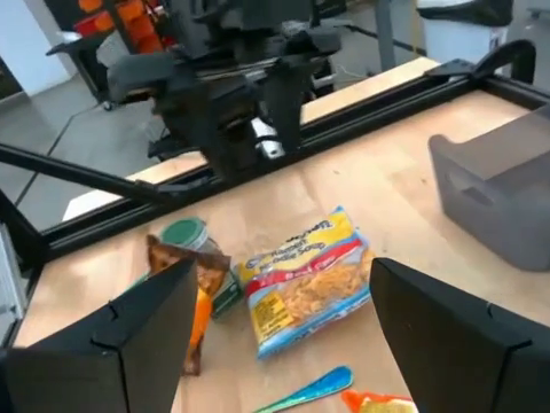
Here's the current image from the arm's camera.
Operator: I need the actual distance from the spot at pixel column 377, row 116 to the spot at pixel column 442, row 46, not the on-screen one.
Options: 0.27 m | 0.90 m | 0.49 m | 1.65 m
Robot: 1.65 m
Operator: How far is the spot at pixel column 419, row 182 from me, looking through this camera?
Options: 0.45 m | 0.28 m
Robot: 0.45 m
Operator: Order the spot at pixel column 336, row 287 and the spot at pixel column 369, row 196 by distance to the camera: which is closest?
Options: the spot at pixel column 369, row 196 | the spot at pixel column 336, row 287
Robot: the spot at pixel column 336, row 287
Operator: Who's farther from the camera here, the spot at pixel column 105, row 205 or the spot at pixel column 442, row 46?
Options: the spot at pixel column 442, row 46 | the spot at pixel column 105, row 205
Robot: the spot at pixel column 442, row 46
